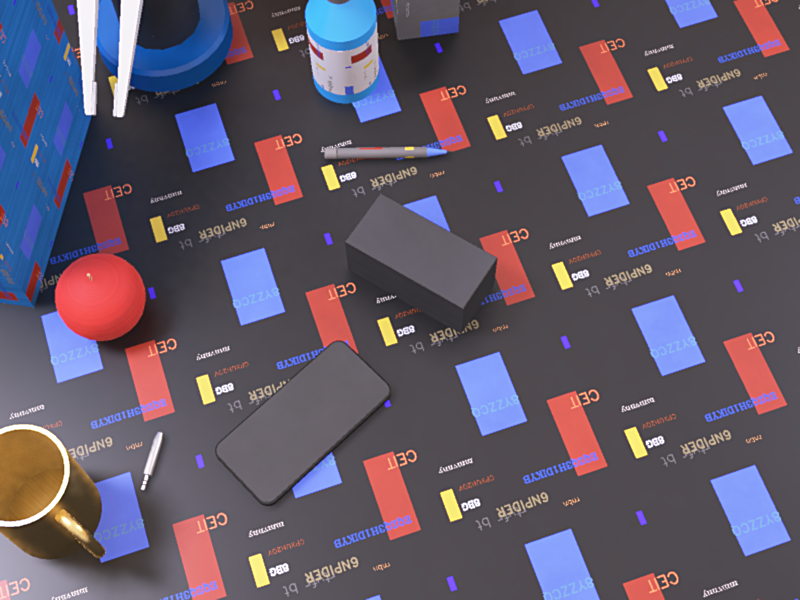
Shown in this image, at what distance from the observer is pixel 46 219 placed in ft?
3.814

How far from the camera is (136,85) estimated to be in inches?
49.28

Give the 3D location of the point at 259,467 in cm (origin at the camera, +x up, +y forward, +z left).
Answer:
(-14.6, 108.6, 12.2)

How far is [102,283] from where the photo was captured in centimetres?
109.1

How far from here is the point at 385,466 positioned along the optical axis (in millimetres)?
1093

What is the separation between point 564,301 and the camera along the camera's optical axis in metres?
1.157

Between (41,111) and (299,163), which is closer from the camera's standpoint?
(41,111)

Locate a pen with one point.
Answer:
[382,152]

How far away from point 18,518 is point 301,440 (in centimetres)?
25.1

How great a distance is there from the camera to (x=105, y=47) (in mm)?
1241

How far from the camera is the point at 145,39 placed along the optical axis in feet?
4.019

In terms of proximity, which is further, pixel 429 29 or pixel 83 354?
pixel 429 29

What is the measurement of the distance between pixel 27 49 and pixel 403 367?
1.403 ft

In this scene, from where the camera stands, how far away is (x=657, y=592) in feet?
3.427

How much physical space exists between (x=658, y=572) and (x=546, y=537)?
9.7cm

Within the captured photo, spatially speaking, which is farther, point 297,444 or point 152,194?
point 152,194

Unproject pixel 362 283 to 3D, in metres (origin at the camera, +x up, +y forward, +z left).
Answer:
(0.015, 1.167, 0.035)

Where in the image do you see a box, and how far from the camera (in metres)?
(421, 263), 1.111 metres

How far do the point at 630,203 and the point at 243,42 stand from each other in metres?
0.427
